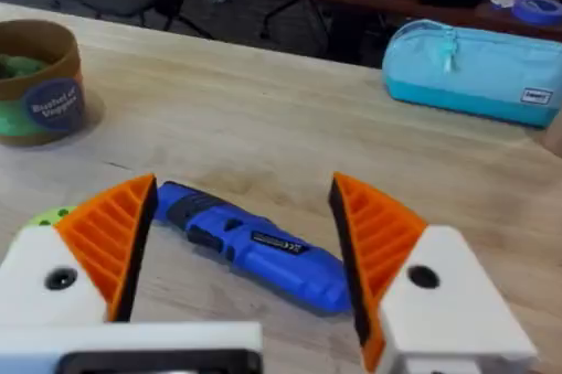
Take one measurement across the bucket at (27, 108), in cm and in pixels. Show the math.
Actual span ≈ 16.2 cm
Edge pixels: (2, 23), (27, 145)
Span in pixels = sqrt((27 - 2)^2 + (145 - 23)^2) = 125 px
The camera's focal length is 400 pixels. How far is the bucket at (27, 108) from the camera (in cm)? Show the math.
Distance from the camera = focal length * actual span / span in pixels = 400 * 16.2 / 125 = 51.8 cm
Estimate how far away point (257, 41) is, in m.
2.27
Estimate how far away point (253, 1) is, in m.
2.57
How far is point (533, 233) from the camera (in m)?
0.47
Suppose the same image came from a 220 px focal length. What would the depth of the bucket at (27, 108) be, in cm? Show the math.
Distance from the camera = focal length * actual span / span in pixels = 220 * 16.2 / 125 = 28.5 cm
